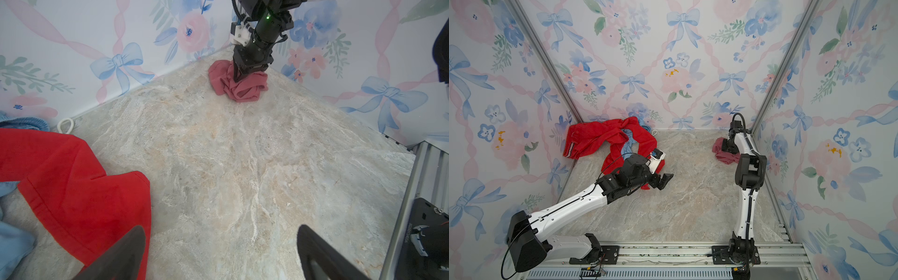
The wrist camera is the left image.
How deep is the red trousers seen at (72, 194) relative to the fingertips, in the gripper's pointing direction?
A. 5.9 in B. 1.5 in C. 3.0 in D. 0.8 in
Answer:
A
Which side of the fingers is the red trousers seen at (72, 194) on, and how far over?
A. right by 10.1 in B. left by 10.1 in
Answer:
B
